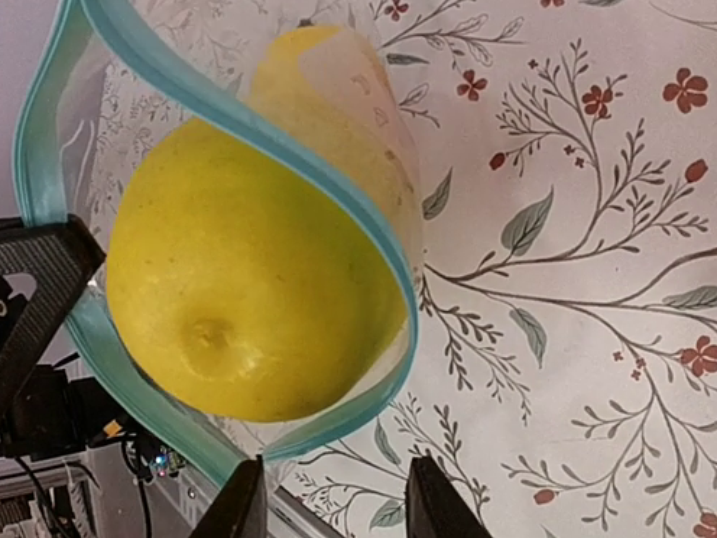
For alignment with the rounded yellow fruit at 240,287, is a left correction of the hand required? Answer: yes
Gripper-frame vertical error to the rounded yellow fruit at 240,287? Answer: up: 4.0 cm
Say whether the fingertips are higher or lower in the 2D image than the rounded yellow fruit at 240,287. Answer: lower
